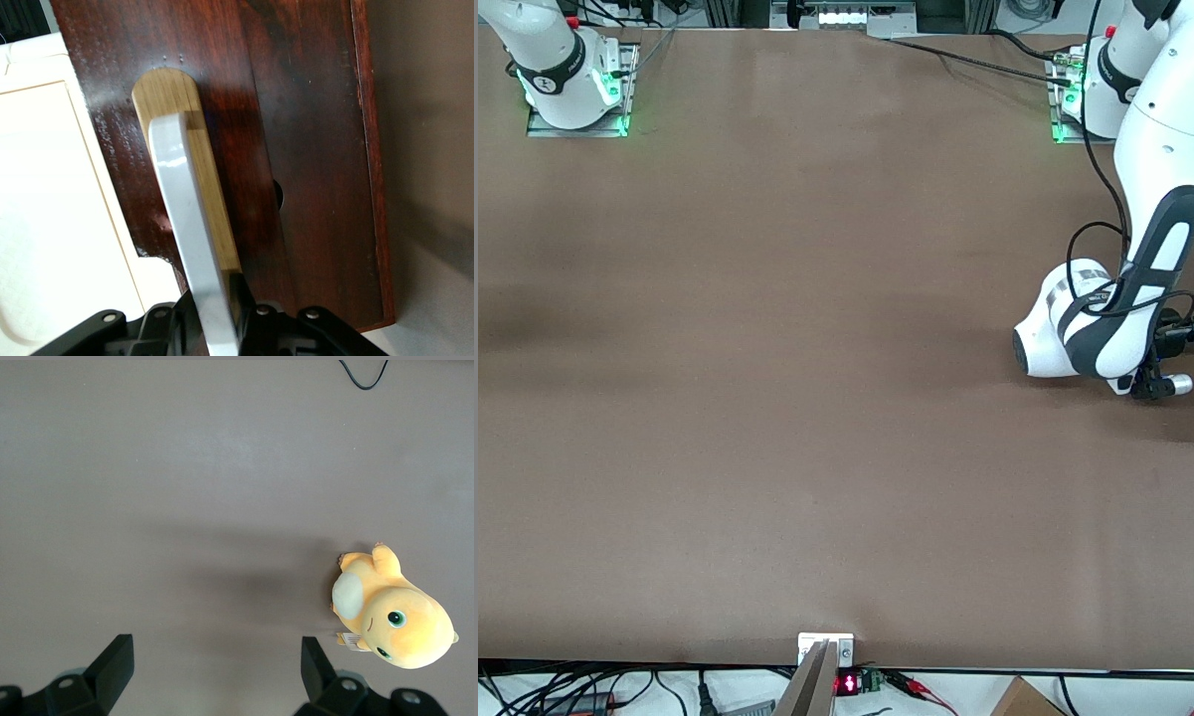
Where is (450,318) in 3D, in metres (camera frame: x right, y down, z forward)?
(0.153, 0.098, 0.207)

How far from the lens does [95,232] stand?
0.265 metres

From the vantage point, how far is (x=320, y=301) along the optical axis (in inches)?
11.39

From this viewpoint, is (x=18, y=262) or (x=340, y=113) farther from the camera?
(x=18, y=262)

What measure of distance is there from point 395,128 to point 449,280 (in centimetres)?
11.6

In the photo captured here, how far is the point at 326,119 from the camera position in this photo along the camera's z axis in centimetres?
24.5

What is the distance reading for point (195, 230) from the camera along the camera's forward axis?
4.47 inches

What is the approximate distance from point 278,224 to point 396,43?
0.155 m

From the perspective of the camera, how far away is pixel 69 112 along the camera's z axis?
9.31 inches

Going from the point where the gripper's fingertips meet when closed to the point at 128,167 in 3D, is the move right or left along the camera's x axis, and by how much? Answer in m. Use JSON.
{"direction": "left", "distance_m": 0.043}

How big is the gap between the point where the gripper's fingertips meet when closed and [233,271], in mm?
21

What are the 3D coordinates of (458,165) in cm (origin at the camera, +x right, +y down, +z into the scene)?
(12.8, -1.0, 16.7)

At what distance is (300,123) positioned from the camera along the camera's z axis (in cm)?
24.5

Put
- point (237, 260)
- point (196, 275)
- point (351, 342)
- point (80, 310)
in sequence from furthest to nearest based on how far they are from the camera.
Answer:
point (80, 310)
point (237, 260)
point (196, 275)
point (351, 342)

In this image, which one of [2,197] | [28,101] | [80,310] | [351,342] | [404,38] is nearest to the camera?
[351,342]

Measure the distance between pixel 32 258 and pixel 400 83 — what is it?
0.348 m

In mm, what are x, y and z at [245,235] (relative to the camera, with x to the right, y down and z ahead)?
(4, 28, 154)

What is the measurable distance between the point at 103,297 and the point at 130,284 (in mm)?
31

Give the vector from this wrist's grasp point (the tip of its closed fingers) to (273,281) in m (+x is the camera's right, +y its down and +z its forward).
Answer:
(0.032, 0.004, 0.000)

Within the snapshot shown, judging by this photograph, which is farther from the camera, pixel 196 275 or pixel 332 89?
pixel 332 89

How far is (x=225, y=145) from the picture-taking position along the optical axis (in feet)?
0.461

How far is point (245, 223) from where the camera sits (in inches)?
5.99

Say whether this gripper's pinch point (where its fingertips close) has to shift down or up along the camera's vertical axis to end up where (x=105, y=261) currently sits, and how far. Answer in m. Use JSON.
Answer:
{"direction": "down", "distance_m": 0.023}

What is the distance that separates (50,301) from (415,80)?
36.5cm

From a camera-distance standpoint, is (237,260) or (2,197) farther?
(2,197)

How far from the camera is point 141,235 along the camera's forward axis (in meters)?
0.151

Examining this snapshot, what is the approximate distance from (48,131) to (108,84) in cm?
14.8
